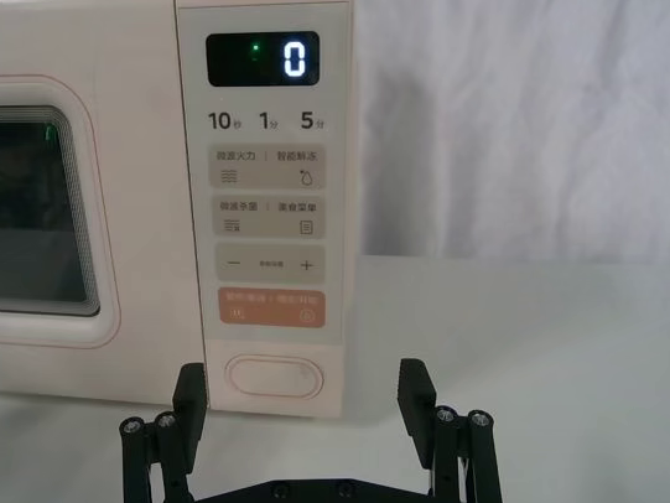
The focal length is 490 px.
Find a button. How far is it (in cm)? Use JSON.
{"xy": [274, 376], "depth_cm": 28.3}
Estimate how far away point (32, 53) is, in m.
0.238
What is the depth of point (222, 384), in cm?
29.0
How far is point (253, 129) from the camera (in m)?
0.235
